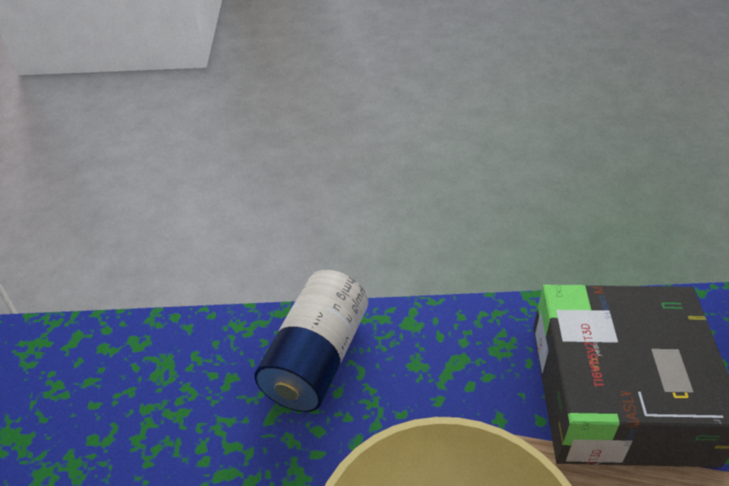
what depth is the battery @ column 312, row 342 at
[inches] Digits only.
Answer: 12
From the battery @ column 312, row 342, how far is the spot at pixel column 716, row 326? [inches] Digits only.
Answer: 8
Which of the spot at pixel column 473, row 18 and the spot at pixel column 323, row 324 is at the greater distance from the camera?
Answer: spot at pixel column 473, row 18
